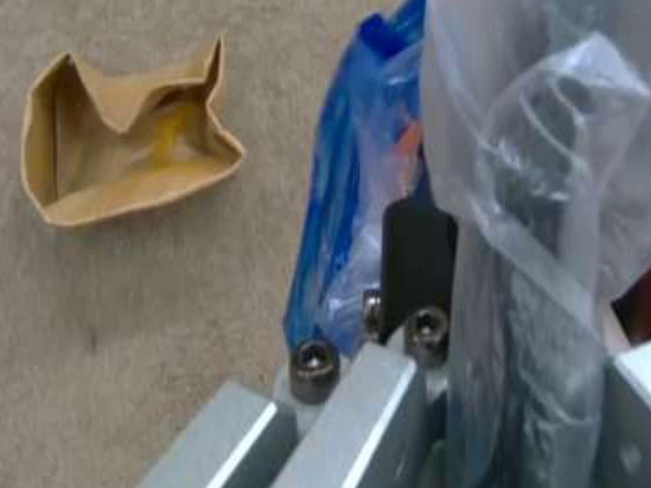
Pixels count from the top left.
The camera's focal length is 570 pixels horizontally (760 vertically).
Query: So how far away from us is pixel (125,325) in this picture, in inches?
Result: 17.7in or so.
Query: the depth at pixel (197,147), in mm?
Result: About 462mm from the camera.
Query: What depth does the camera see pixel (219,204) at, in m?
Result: About 0.482m from the camera.
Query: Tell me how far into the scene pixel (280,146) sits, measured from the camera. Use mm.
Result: Maybe 504mm.
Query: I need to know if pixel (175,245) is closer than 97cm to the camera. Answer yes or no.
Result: Yes.
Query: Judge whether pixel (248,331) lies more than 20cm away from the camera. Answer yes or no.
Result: Yes.
